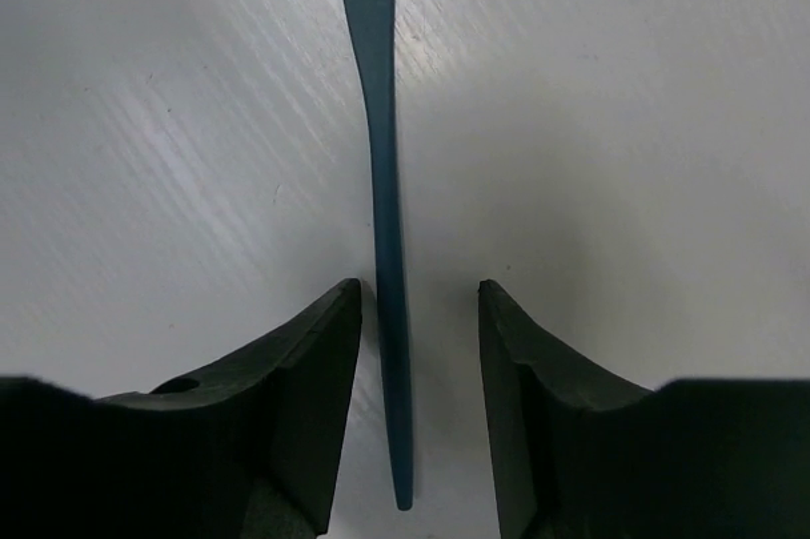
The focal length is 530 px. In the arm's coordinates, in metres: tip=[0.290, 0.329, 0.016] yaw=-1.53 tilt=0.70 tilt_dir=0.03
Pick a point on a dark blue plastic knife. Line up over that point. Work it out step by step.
Dark blue plastic knife: at (388, 202)
Spot straight below the gripper: (417, 289)
Offset right in the picture ≈ -0.007 m
Offset up in the picture ≈ 0.025 m
Picture right, in the arm's axes = (cos(yaw), sin(yaw)) = (cos(-1.53), sin(-1.53)) = (0.041, -0.999)
Picture up, in the arm's axes = (-sin(yaw), cos(yaw)) = (0.999, 0.041)
Move = offset right × picture right + offset up × picture up = -0.007 × (0.041, -0.999) + 0.025 × (0.999, 0.041) = (0.025, 0.008) m
Target = tip + move = (0.290, 0.329) + (0.025, 0.008) = (0.315, 0.337) m
Length of the move = √(0.025² + 0.008²) = 0.026 m
Already lined up (within 0.02 m)? 0.026 ≥ 0.02, so no
